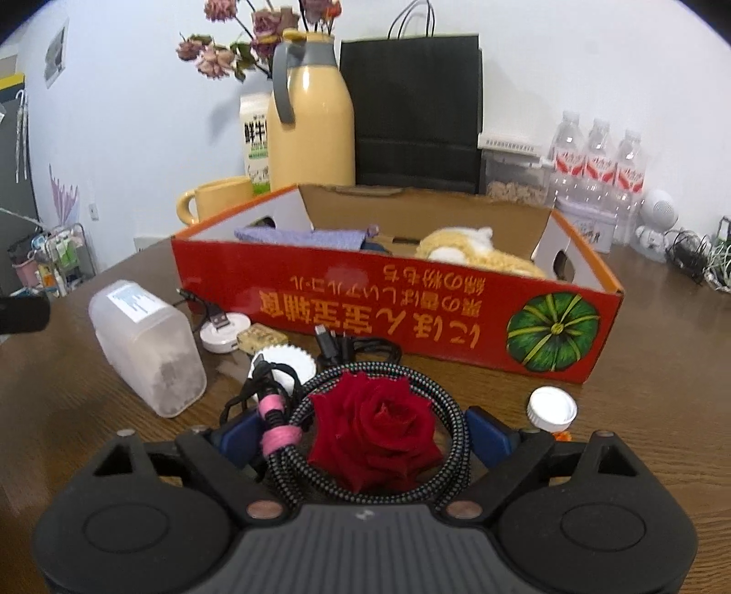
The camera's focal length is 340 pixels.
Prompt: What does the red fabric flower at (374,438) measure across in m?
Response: 0.042 m

